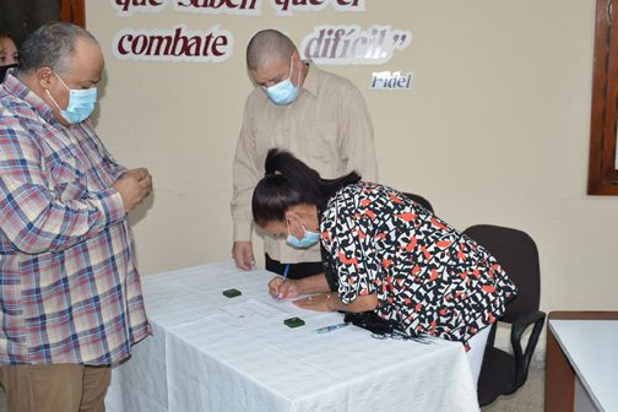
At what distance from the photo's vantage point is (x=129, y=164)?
3.80 m

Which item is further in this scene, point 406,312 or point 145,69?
point 145,69

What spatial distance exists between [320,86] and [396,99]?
91cm

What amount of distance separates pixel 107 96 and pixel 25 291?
7.02 feet

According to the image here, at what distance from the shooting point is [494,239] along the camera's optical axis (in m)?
2.68

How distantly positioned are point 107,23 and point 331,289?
2.13 metres

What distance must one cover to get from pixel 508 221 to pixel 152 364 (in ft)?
6.98

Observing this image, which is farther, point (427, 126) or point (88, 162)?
point (427, 126)

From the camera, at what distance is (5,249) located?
1768 mm

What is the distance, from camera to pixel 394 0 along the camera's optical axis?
3.46 metres

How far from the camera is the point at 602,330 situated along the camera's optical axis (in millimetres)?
2307

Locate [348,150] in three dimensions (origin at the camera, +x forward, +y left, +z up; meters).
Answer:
(2.76, -0.16, 0.22)

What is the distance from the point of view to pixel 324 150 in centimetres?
276

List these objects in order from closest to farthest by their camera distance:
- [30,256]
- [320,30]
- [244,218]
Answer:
[30,256]
[244,218]
[320,30]

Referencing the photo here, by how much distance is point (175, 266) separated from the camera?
3.90m

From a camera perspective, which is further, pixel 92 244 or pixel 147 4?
pixel 147 4

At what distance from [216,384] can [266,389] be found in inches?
9.0

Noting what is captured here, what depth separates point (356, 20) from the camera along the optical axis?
11.5 feet

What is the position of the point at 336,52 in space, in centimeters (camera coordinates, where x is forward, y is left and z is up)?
(353, -14, 77)

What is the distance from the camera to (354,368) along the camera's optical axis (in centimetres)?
180

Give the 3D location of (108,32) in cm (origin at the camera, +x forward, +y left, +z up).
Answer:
(367, 104, 90)

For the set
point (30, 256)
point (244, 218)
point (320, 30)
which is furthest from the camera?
point (320, 30)

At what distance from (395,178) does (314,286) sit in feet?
4.62
